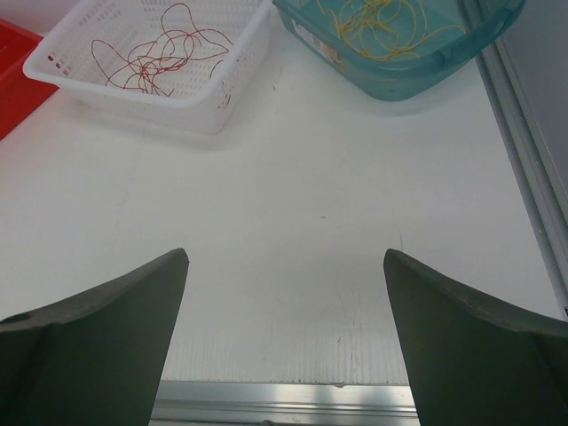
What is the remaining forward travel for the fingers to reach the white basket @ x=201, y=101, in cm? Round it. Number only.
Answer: 29
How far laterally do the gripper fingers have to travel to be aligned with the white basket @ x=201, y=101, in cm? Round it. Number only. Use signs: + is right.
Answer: -10
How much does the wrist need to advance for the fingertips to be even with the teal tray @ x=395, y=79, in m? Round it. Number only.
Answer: 0.31
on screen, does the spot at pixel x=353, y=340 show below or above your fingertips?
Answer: below
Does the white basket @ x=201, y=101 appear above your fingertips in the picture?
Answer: yes
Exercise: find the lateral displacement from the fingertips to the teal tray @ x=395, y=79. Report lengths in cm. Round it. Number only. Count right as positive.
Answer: 13
